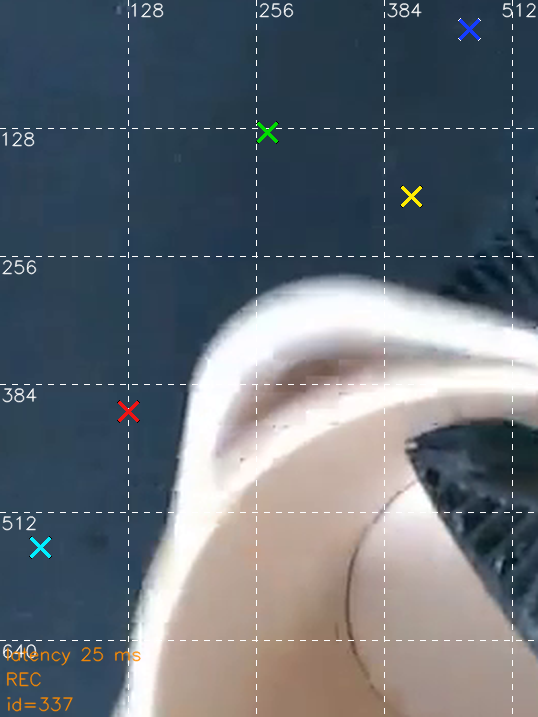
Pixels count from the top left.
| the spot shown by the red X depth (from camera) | 0.27 meters |
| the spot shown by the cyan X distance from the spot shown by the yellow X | 0.15 meters |
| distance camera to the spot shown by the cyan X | 0.27 meters |
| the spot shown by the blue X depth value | 0.26 meters |
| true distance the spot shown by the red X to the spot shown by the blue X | 0.14 meters |
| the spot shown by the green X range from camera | 0.27 meters |
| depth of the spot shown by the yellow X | 0.26 meters |
